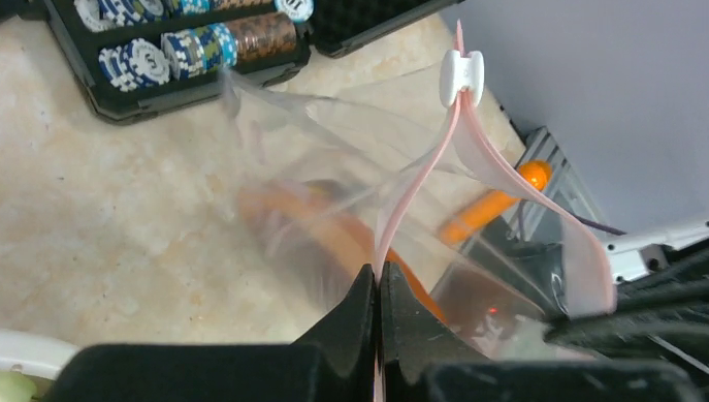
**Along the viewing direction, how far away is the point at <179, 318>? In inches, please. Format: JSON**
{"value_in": 16.3}

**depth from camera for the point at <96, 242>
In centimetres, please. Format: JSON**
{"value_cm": 39.1}

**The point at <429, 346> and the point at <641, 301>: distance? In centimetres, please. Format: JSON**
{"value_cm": 11.4}

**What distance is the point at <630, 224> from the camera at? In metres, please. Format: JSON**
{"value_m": 0.763}

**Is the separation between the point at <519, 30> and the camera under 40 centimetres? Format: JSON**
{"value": false}

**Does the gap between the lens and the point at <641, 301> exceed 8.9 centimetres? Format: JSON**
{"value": true}

